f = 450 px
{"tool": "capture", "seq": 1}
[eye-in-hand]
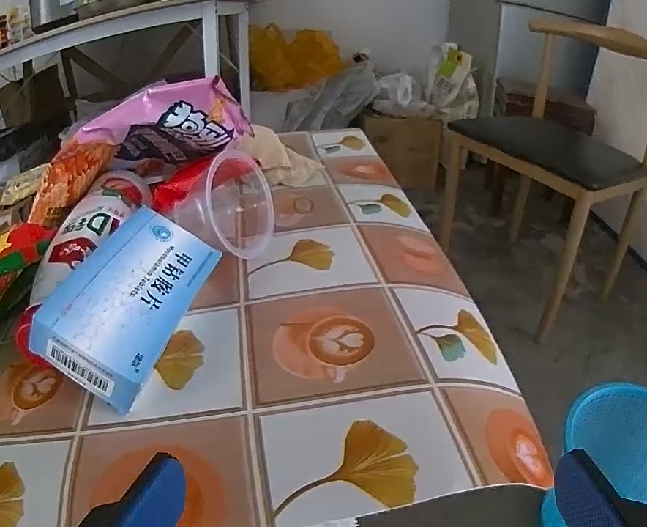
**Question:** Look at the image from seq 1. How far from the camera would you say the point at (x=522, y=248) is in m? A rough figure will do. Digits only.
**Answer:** 1.6

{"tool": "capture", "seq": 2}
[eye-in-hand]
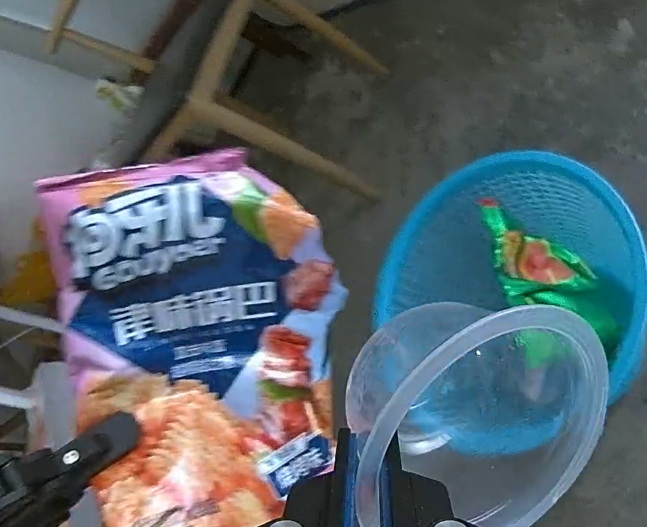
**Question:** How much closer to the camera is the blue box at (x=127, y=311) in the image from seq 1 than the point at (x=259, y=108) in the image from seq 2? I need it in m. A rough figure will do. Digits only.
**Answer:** 1.2

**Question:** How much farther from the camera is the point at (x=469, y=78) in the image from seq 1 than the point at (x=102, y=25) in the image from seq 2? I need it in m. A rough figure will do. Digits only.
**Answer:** 0.7

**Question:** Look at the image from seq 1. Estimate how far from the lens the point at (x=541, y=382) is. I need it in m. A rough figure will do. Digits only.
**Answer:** 1.0

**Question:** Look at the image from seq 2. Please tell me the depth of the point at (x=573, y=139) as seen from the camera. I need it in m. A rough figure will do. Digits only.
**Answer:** 0.5

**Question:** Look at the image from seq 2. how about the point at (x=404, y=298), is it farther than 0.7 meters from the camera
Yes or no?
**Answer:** No

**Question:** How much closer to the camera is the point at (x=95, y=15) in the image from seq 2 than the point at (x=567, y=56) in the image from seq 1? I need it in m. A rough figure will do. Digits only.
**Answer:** 0.4

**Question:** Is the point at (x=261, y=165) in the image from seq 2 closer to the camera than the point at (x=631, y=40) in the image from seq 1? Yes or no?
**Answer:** No

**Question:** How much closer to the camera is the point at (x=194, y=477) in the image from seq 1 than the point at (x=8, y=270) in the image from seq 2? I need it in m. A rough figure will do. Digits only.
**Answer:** 1.7

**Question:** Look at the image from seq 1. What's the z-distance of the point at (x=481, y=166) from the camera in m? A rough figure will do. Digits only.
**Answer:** 2.0

